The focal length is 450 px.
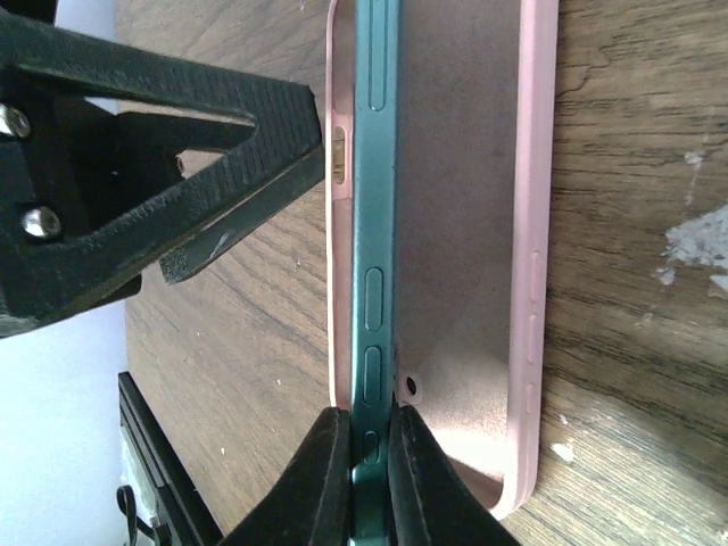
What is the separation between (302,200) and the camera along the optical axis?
18.6 cm

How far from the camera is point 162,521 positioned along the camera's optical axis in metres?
0.39

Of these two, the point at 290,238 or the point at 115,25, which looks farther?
the point at 115,25

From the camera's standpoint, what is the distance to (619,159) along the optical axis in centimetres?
9.1

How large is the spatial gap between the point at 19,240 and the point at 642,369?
0.13 m

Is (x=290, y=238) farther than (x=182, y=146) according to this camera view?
Yes

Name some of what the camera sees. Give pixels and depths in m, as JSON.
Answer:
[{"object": "phone", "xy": [375, 226], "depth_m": 0.077}, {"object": "pink case", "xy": [472, 226], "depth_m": 0.119}]

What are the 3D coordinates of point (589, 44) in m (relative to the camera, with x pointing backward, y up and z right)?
(-0.093, 0.048, 0.048)

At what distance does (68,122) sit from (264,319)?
0.409 ft

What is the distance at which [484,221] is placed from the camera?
0.12m

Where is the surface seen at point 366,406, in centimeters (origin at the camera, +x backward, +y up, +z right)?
(-8.2, -2.5, 0.1)

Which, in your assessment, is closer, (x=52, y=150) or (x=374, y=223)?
(x=374, y=223)

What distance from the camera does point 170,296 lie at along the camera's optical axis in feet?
1.15

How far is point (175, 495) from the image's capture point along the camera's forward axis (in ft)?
1.25

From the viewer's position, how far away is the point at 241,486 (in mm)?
269

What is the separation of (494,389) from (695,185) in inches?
2.54

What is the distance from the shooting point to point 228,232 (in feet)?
0.53

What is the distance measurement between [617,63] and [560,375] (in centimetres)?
6.9
